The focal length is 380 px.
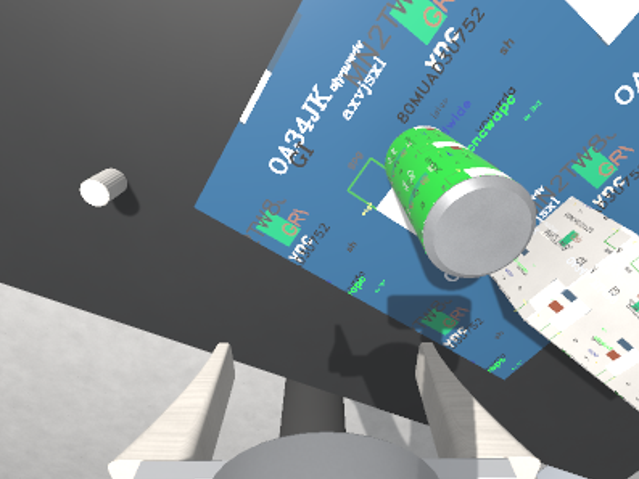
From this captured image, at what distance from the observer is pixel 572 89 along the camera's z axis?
0.273m

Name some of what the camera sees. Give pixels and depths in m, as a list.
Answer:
- can [459,203]: 0.169 m
- box [618,311]: 0.266 m
- cap [103,187]: 0.277 m

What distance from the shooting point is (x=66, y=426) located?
137.2cm

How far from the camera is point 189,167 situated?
0.301 m

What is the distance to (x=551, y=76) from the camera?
0.270 m

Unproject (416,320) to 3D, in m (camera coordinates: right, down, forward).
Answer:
(0.095, 0.080, 0.363)

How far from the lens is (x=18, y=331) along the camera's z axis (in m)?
1.182

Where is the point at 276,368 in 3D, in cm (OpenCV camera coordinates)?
(-4.5, 13.7, 39.1)

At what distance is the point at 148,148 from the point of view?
29.5cm

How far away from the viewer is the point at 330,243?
32.8 centimetres

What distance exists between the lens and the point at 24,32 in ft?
0.865
